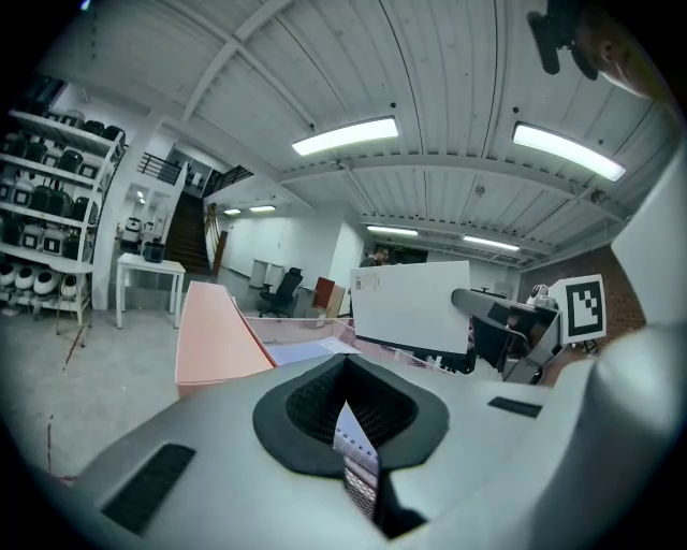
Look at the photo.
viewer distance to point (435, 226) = 328.1 cm
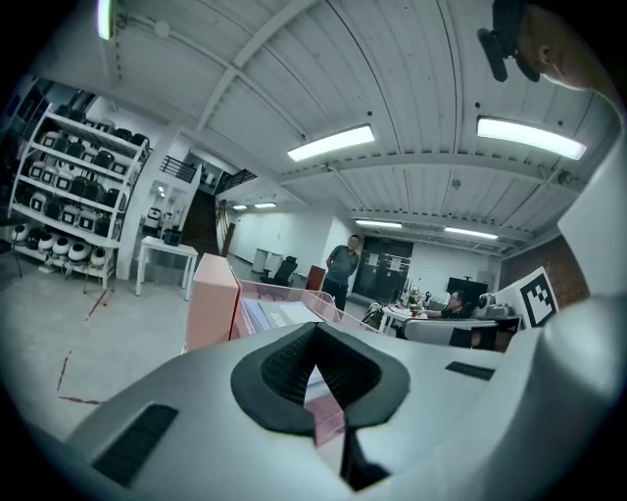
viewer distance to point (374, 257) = 486.2 cm
